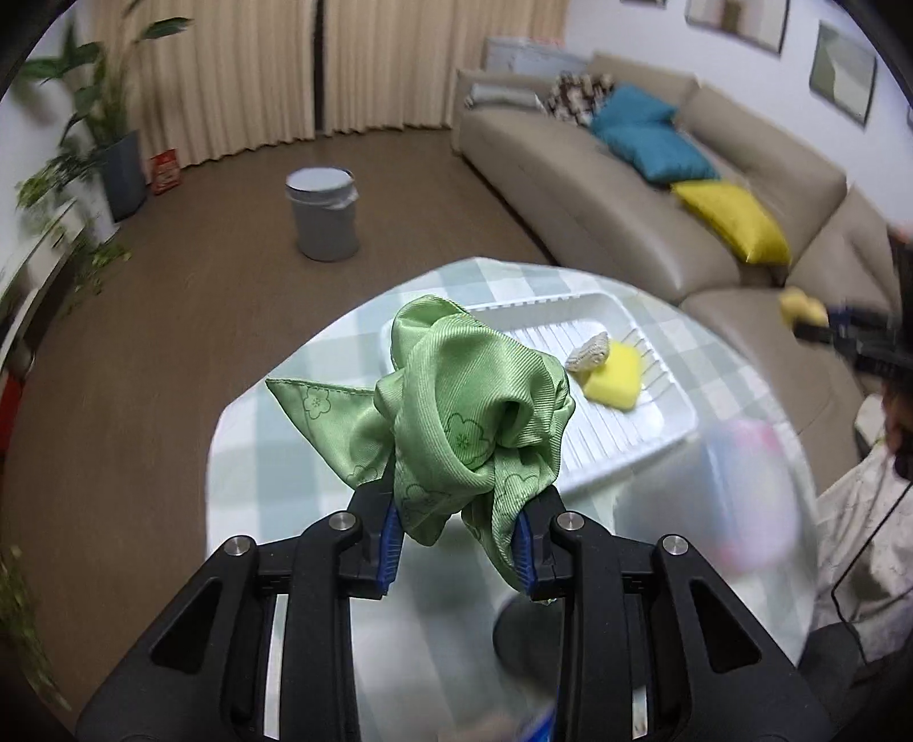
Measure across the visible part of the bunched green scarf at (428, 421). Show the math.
Physical size: about 4.9 cm
Endpoints: (392, 489), (482, 323)
Size in the image = sqrt((482 - 392)^2 + (489 - 323)^2) = 189 px
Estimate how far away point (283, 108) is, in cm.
176.3
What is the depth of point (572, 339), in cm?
37.1
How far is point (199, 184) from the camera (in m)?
1.591
